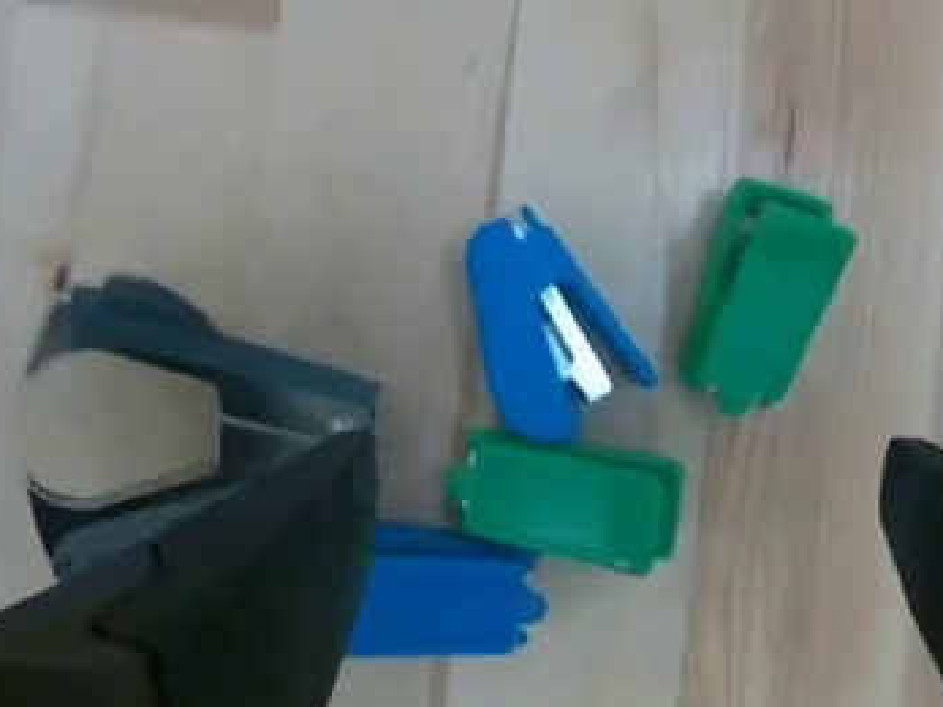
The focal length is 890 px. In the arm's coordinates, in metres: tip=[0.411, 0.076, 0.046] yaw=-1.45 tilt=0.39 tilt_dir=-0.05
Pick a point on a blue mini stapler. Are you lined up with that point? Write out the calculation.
Blue mini stapler: at (534, 286)
Where the gripper would land: (597, 434)
Error right in the image ≈ -0.011 m
Error up in the image ≈ 0.026 m
Image right, in the arm's axes = (cos(yaw), sin(yaw)) = (cos(-1.45), sin(-1.45)) = (0.121, -0.993)
Image up, in the arm's axes = (-sin(yaw), cos(yaw)) = (0.993, 0.121)
Move = error right × image right + error up × image up = -0.011 × (0.121, -0.993) + 0.026 × (0.993, 0.121) = (0.024, 0.014) m
New position = tip + move = (0.411, 0.076) + (0.024, 0.014) = (0.435, 0.090) m
Distance to move = √(0.024² + 0.014²) = 0.028 m
Lined up (within 0.02 m)? 0.028 ≥ 0.02, so no
